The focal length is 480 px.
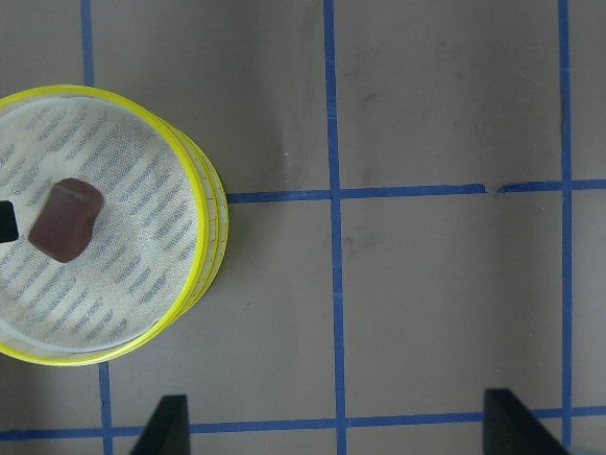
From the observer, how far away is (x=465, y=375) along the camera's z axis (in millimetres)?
507

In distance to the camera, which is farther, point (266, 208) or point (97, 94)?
point (266, 208)

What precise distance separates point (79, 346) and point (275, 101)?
28.8 cm

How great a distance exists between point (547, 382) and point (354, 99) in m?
0.358

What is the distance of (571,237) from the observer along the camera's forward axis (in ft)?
1.635

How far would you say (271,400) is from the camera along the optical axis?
50.6 centimetres

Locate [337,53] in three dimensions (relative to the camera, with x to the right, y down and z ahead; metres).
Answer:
(0.034, -0.174, 0.480)

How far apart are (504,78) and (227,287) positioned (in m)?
0.352

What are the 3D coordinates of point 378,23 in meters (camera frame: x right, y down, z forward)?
(0.075, -0.204, 0.479)

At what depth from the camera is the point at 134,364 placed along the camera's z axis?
1.644 feet

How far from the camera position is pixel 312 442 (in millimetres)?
510

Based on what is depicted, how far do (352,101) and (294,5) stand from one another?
4.36 inches

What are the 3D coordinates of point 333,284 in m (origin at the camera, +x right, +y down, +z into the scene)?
(0.031, 0.059, 0.498)

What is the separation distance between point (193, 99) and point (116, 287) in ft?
0.656

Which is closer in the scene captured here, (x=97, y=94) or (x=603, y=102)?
(x=97, y=94)

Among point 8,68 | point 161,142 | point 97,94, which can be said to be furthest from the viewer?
point 8,68

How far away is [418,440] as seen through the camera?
51.2 cm

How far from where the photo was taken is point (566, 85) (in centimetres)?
48.7

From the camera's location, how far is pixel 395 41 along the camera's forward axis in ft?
1.576

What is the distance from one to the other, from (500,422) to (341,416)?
401mm

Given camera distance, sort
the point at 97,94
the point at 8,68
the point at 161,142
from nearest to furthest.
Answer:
the point at 97,94 → the point at 161,142 → the point at 8,68

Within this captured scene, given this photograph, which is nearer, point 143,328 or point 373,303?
point 143,328

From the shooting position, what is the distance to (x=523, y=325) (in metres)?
0.504
